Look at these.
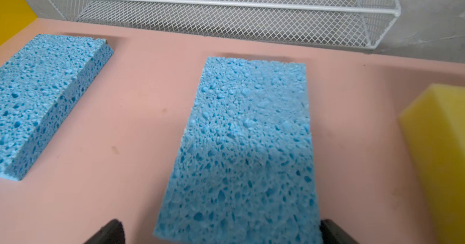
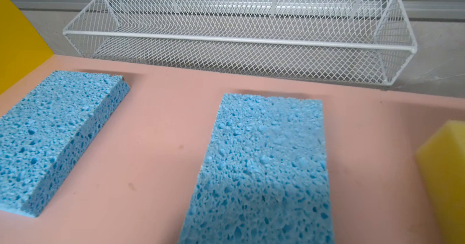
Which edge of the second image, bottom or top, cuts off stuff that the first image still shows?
Bottom.

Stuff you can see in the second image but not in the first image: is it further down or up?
Up.

